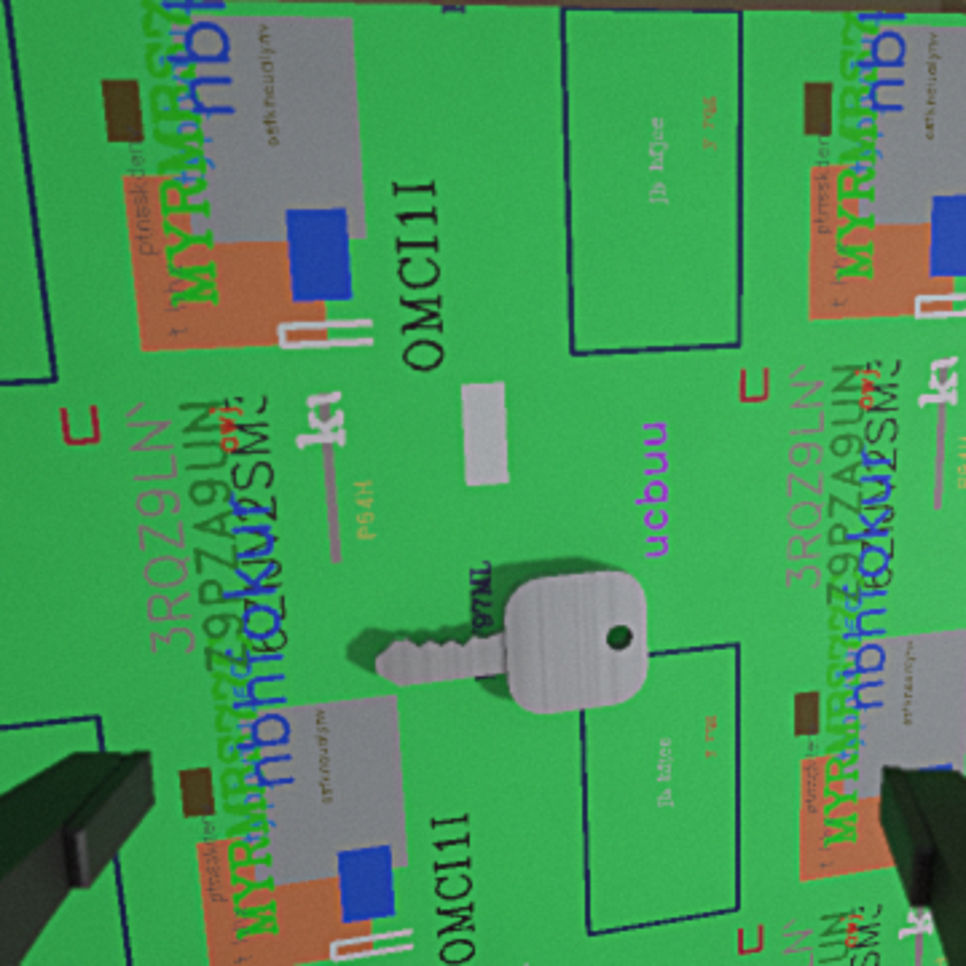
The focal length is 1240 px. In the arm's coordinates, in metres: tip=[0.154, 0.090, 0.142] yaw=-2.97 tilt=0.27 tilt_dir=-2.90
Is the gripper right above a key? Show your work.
Key: at (543, 642)
Going straight down, the gripper lands at: (438, 573)
Gap right in the image ≈ 0.015 m
Gap up in the image ≈ -0.010 m
Image right, in the arm's axes = (cos(yaw), sin(yaw)) = (cos(-2.97), sin(-2.97)) = (-0.985, -0.171)
Image up, in the arm's axes = (-sin(yaw), cos(yaw)) = (0.171, -0.985)
Move = gap right × image right + gap up × image up = 0.015 × (-0.985, -0.171) + (-0.010) × (0.171, -0.985) = (-0.016, 0.007) m
Target = tip + move = (0.154, 0.090) + (-0.016, 0.007) = (0.138, 0.097) m
Distance to move = √((-0.016)² + 0.007²) = 0.017 m
Lined up (within 0.02 m)? 0.017 < 0.02, so yes
